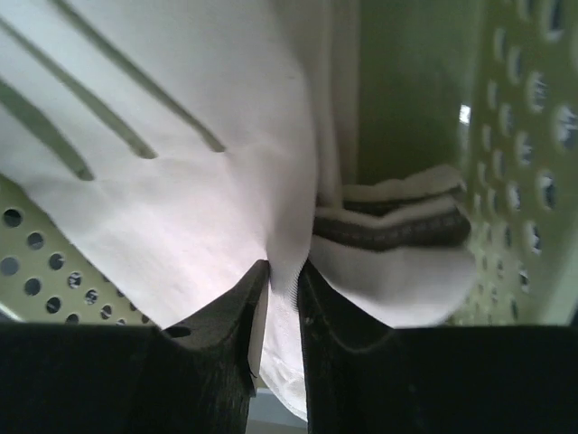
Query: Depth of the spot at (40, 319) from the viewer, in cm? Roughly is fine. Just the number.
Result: 17
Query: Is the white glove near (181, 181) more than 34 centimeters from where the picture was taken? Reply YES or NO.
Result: NO
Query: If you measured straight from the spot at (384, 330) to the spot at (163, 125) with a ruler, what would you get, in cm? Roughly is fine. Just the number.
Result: 9
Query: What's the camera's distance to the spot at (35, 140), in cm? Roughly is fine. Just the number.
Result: 13
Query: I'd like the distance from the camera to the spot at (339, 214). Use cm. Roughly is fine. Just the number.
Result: 12
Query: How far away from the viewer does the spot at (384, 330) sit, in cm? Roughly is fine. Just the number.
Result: 8
